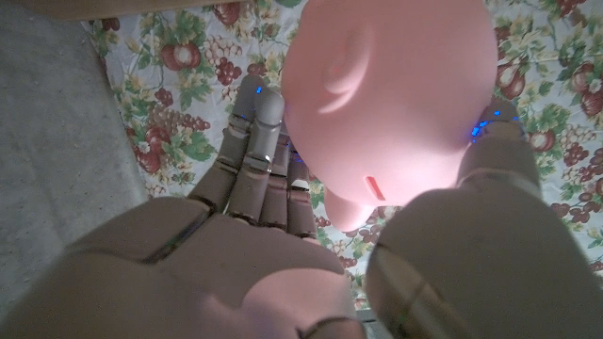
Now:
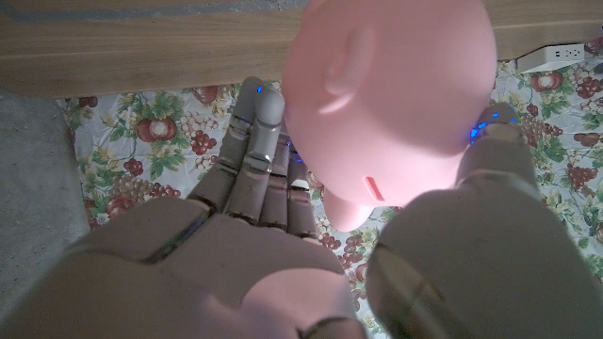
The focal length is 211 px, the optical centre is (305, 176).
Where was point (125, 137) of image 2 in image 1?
[152, 64]
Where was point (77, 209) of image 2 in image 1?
[121, 137]
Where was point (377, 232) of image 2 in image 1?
hidden
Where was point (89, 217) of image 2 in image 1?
[132, 145]
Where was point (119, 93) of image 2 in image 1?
[139, 13]
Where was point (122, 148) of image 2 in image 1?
[151, 76]
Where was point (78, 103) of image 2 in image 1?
[102, 26]
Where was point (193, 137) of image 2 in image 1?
[218, 66]
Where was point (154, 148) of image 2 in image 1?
[181, 77]
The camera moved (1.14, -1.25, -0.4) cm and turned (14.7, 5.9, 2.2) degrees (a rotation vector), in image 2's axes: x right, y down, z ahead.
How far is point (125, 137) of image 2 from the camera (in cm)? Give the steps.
In image 1: (152, 64)
Lens distortion: small, but non-square pixels can throw off triangulation
Depth ≈ 52.0 cm
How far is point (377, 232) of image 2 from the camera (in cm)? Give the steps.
In image 1: hidden, so can't triangulate
Depth ≈ 59.2 cm
